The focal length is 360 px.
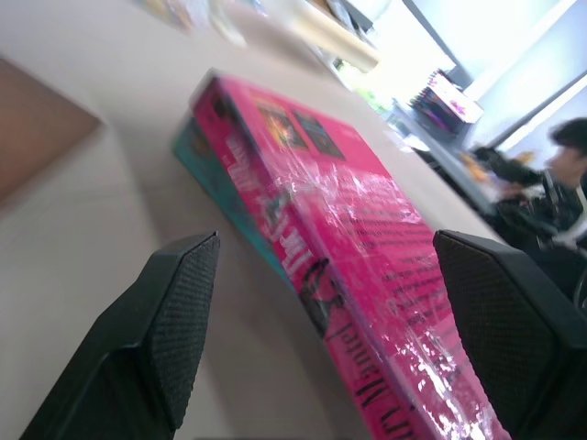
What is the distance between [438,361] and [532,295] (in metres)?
0.108

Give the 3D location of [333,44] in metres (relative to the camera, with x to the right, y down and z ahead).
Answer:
(0.064, -0.281, 0.561)

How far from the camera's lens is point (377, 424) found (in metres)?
0.136

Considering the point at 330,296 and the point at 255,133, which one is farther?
the point at 255,133

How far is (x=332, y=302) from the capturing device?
15.3cm

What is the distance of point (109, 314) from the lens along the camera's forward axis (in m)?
0.063

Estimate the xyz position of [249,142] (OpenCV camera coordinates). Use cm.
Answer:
(-2.2, -4.2, 18.8)

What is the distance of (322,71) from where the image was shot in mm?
717

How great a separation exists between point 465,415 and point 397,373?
0.118 feet

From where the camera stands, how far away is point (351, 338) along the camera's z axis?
147 mm

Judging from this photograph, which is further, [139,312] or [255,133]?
[255,133]

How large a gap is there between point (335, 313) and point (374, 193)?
0.121 m

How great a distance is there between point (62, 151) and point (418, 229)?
0.727 feet

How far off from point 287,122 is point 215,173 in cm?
5.6

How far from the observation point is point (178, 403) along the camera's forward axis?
0.231 ft

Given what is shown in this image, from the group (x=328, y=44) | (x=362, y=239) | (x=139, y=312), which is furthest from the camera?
(x=328, y=44)

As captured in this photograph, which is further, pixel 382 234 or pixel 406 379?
pixel 382 234

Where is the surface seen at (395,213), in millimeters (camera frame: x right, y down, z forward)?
(72, -8, 253)

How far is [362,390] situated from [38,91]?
21.1cm

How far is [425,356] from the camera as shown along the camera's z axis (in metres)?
0.155

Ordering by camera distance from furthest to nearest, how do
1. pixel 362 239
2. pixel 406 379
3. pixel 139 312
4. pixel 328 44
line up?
1. pixel 328 44
2. pixel 362 239
3. pixel 406 379
4. pixel 139 312

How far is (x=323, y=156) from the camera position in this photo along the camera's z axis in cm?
23.3

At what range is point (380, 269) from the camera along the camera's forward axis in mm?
183
